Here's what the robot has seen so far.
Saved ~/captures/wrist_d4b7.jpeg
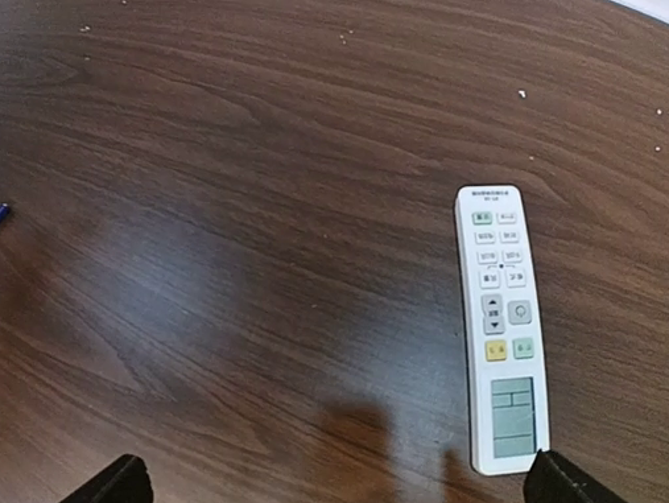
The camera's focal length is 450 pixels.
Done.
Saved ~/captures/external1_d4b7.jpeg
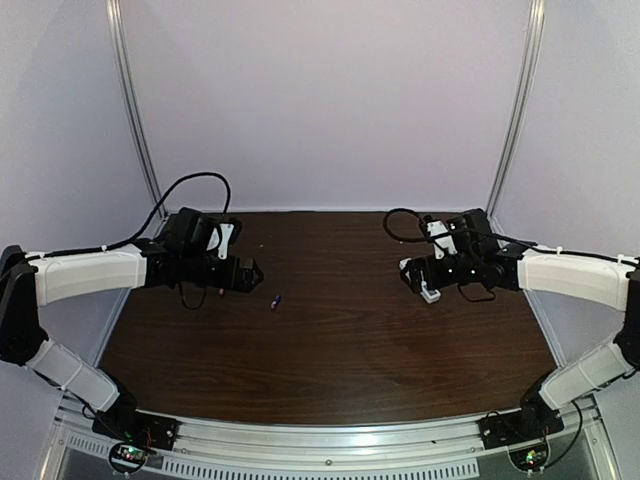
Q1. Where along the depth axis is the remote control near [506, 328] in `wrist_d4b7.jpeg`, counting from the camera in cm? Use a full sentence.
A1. The estimated depth of the remote control near [506, 328] in `wrist_d4b7.jpeg` from the camera is 20.4 centimeters.

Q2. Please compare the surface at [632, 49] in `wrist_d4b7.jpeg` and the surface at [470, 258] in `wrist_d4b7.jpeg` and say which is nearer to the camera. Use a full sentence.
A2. Of the surface at [632, 49] in `wrist_d4b7.jpeg` and the surface at [470, 258] in `wrist_d4b7.jpeg`, the shallower in depth is the surface at [470, 258] in `wrist_d4b7.jpeg`.

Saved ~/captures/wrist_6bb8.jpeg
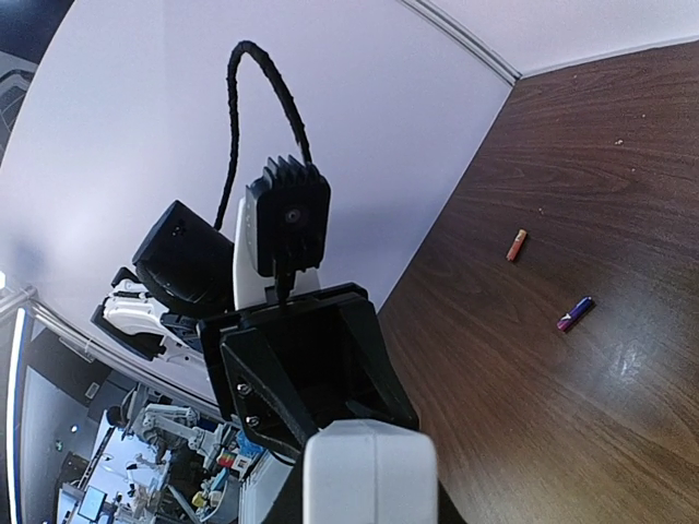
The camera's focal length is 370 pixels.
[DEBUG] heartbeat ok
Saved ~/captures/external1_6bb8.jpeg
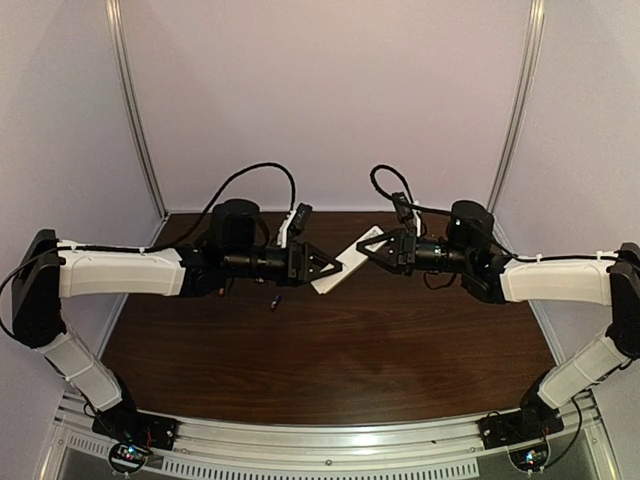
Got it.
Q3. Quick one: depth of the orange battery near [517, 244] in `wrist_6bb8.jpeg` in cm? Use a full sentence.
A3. The distance from the camera to the orange battery near [517, 244] in `wrist_6bb8.jpeg` is 45.1 centimeters.

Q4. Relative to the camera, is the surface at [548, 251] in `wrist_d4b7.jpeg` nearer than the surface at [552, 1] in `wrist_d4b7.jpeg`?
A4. Yes

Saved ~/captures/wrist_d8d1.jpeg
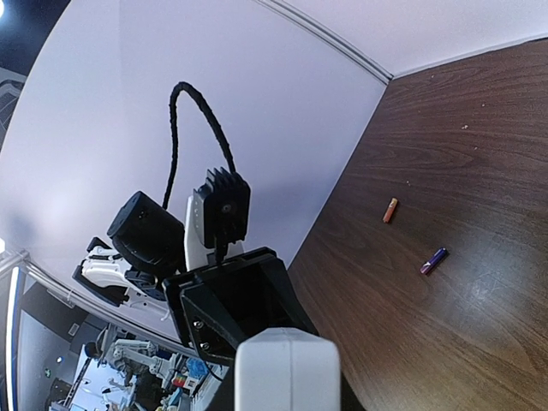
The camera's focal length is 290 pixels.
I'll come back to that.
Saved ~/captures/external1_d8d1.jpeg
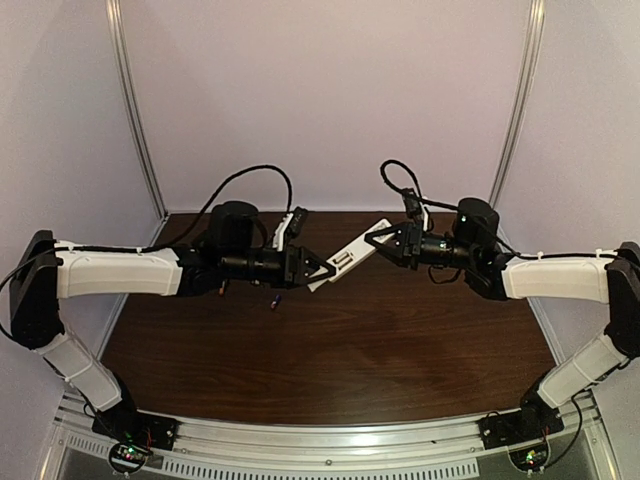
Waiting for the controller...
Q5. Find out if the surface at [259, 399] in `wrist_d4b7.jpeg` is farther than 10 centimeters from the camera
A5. Yes

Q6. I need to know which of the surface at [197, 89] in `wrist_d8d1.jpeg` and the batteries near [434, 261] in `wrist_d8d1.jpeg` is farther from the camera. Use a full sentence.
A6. Of the surface at [197, 89] in `wrist_d8d1.jpeg` and the batteries near [434, 261] in `wrist_d8d1.jpeg`, the more remote from the camera is the surface at [197, 89] in `wrist_d8d1.jpeg`.

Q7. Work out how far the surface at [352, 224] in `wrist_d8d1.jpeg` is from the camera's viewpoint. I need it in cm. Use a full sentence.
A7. The camera is separated from the surface at [352, 224] in `wrist_d8d1.jpeg` by 58.0 centimeters.

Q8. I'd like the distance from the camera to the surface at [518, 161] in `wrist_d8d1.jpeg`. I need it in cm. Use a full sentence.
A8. The surface at [518, 161] in `wrist_d8d1.jpeg` appears at a camera distance of 27.3 centimeters.

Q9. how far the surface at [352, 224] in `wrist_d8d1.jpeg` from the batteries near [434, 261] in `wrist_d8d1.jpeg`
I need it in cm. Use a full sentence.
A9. The 3D distance between the surface at [352, 224] in `wrist_d8d1.jpeg` and the batteries near [434, 261] in `wrist_d8d1.jpeg` comes to 25.2 centimeters.

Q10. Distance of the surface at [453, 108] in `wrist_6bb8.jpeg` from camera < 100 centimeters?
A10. Yes

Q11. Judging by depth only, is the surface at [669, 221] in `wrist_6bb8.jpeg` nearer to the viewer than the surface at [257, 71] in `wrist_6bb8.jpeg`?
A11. Yes

